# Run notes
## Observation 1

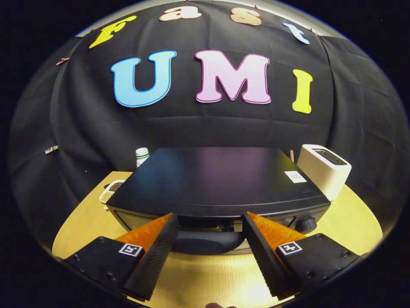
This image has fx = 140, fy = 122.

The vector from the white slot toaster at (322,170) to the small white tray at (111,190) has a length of 75.1 centimetres.
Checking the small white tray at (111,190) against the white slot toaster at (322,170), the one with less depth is the white slot toaster.
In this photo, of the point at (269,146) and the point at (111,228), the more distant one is the point at (269,146).
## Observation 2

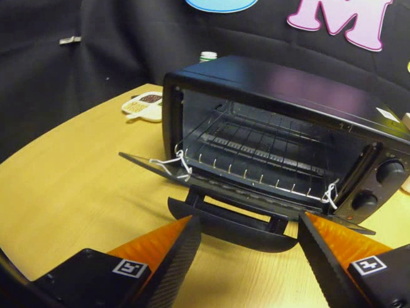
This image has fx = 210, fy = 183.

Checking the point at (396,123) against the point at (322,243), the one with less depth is the point at (322,243).
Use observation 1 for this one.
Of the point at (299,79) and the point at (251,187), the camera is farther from the point at (299,79).
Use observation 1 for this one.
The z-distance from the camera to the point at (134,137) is 65.5 centimetres.
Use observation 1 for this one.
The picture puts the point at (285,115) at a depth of 65.3 centimetres.
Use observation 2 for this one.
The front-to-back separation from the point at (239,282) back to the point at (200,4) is 38.0 centimetres.
